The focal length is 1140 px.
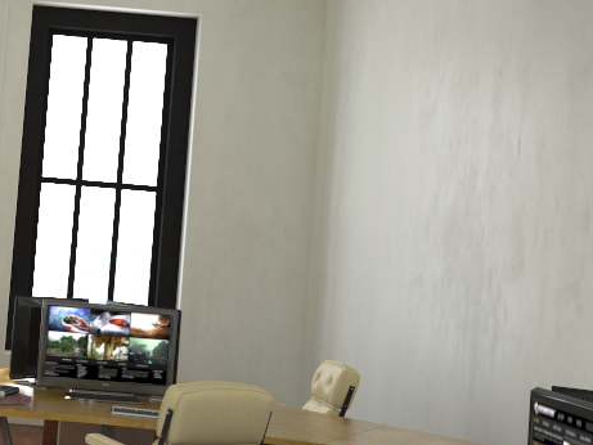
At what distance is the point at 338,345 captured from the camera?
33.6 ft

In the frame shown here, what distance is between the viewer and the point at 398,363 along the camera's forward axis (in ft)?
29.7

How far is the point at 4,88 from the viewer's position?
1039cm

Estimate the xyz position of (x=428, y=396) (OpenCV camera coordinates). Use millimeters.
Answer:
(851, 1191, 8508)

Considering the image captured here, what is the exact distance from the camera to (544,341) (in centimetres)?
714

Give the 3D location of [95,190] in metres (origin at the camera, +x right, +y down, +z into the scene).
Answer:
(-3.15, -0.51, 18.60)

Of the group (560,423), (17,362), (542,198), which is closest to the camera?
(560,423)

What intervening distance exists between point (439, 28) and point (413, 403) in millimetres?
2670

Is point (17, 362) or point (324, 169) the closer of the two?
point (17, 362)

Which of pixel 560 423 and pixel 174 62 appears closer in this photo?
pixel 560 423

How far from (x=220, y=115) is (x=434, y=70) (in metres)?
2.68

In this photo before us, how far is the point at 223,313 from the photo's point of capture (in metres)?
10.9

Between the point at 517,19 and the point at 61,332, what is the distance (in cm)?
343

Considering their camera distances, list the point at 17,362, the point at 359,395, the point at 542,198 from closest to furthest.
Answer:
the point at 17,362 < the point at 542,198 < the point at 359,395

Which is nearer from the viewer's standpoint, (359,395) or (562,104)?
(562,104)

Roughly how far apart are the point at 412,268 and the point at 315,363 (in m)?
2.15

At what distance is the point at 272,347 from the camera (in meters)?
11.1

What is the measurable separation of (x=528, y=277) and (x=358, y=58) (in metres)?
3.54

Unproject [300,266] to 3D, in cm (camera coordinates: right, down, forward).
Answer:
(2, 41, 1116)

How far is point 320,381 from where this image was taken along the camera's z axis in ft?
26.1

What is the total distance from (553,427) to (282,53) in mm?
8349

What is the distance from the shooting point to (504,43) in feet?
25.8

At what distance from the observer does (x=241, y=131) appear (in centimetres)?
1104
